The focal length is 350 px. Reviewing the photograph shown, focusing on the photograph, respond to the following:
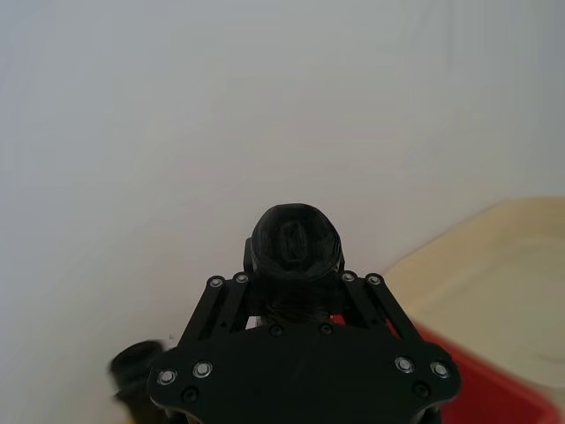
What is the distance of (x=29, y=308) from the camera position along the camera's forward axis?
295mm

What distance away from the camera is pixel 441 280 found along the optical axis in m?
0.53

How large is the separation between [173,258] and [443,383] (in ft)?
0.98

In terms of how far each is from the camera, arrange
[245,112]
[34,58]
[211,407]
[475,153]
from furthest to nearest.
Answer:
[475,153] > [245,112] > [34,58] > [211,407]

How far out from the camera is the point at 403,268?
1.632 ft

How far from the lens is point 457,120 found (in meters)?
0.51

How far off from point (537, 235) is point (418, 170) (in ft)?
0.95

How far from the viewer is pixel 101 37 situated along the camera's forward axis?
28.3 cm

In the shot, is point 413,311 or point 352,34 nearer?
point 352,34

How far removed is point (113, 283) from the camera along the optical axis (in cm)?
32.6

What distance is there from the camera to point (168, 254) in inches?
13.72

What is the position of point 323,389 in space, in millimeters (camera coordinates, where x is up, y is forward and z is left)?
(-51, 98, -11)

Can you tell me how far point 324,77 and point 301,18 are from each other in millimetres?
65

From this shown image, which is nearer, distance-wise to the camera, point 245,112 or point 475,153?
point 245,112

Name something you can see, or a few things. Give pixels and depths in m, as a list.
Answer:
- garbage bag (294, 243): 0.158 m

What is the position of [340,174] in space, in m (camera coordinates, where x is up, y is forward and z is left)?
(0.040, 0.429, -0.069)

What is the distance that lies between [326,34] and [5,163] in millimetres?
326

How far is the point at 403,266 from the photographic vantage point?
49.8cm
